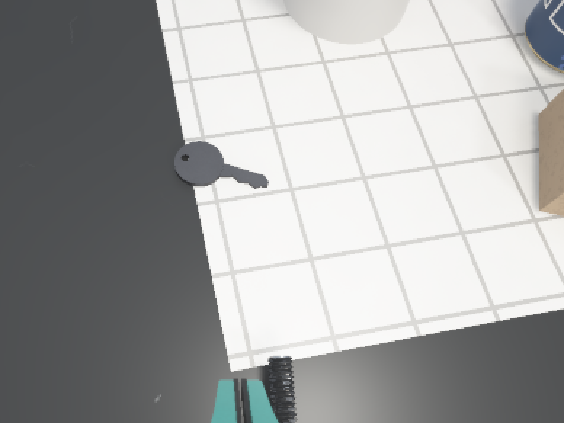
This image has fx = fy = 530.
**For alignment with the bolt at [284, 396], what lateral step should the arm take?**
0.020 m to the right

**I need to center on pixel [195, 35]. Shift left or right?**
Left

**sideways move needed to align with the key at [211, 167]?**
0.008 m to the left

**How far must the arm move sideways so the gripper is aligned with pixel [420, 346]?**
0.080 m to the right

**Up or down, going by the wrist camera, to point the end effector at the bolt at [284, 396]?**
Down

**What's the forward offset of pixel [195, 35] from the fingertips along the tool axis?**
About 0.188 m

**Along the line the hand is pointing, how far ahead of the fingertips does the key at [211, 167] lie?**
About 0.140 m

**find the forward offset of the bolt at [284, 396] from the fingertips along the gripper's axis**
About 0.072 m

